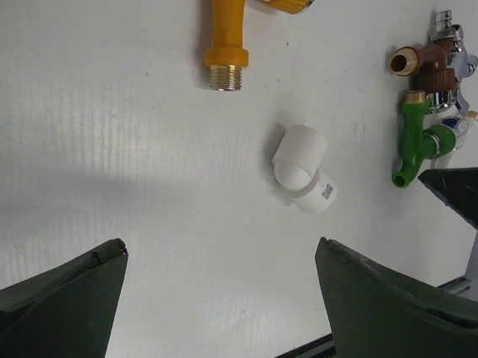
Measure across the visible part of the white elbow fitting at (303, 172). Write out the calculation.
Physical size ~ 6.8 cm
Edges: (293, 126), (313, 211)
Size in pixels = sqrt((313 - 293)**2 + (211 - 126)**2) = 87 px
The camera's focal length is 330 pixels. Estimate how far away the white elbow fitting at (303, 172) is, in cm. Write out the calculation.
Distance = focal length * physical size / size in pixels = 330 * 6.8 / 87 = 25.8 cm
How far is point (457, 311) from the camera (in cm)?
6.9
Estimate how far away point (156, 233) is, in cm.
21.5
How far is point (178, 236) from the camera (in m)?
0.23
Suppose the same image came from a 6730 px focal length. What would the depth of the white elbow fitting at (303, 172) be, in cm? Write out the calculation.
Distance = focal length * physical size / size in pixels = 6730 * 6.8 / 87 = 526.0 cm
